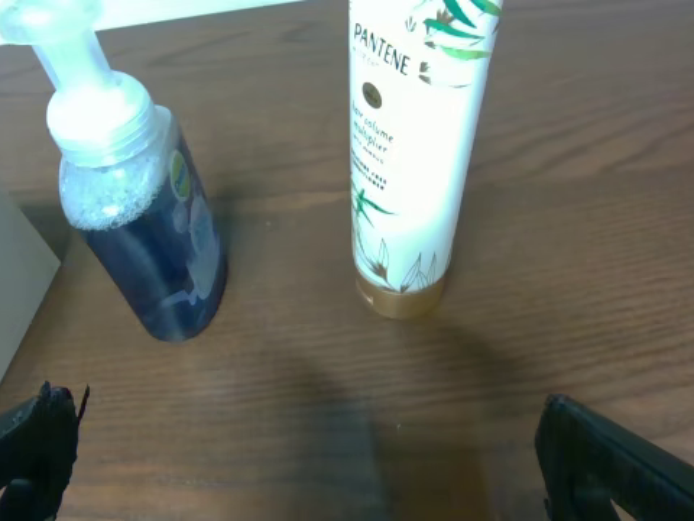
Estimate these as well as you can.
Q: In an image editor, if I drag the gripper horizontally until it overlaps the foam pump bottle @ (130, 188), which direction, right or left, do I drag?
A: Left
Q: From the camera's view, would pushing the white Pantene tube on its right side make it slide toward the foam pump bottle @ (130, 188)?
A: Yes
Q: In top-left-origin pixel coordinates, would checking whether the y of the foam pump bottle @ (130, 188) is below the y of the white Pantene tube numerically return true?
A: No
